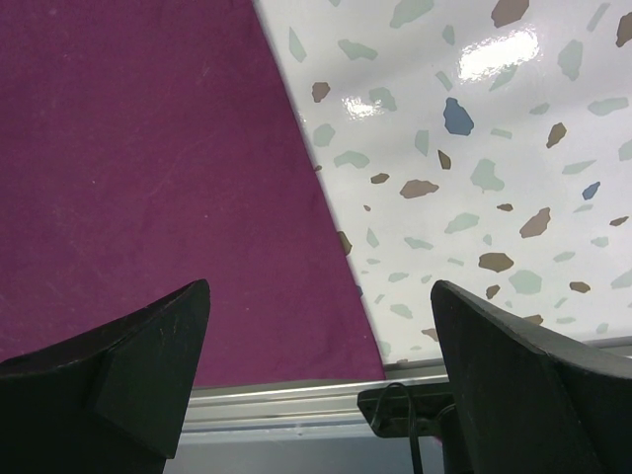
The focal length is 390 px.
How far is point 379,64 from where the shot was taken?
0.185m

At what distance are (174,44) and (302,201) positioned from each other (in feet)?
0.349

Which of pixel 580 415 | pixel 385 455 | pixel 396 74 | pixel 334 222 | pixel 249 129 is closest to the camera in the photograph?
pixel 580 415

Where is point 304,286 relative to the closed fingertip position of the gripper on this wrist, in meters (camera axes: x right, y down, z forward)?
(-0.013, 0.014, 0.134)

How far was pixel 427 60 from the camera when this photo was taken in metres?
0.181

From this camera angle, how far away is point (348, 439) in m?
0.415

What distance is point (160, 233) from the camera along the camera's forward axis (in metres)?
0.271

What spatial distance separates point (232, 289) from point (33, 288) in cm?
18.4

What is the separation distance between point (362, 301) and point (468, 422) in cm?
17.3

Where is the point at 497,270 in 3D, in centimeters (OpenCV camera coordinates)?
(11.2, 1.7, 25.1)

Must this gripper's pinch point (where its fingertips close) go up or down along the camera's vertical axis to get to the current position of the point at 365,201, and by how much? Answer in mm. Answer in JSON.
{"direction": "up", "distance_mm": 43}

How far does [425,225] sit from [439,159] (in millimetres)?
44

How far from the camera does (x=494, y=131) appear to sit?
0.197m

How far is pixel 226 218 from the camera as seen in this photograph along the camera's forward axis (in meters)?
0.255

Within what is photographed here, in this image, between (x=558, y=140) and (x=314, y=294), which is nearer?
(x=558, y=140)

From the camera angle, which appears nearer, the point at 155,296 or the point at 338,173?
the point at 338,173

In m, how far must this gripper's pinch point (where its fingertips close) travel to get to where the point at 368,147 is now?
0.098

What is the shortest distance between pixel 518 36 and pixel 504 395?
0.155 meters

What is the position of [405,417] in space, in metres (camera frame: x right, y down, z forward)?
(0.075, 0.159, 0.354)

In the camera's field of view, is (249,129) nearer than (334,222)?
Yes

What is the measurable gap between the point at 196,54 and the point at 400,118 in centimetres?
10.7

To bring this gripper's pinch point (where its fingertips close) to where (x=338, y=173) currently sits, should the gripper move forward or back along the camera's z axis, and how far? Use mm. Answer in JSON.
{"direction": "forward", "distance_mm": 75}

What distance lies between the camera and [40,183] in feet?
0.841

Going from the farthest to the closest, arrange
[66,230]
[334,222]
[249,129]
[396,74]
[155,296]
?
[155,296]
[66,230]
[334,222]
[249,129]
[396,74]

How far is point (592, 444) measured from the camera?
6.4 cm

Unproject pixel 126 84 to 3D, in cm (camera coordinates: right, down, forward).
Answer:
(-10.5, -8.5, 20.5)

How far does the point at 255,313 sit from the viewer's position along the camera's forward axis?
31.0 centimetres
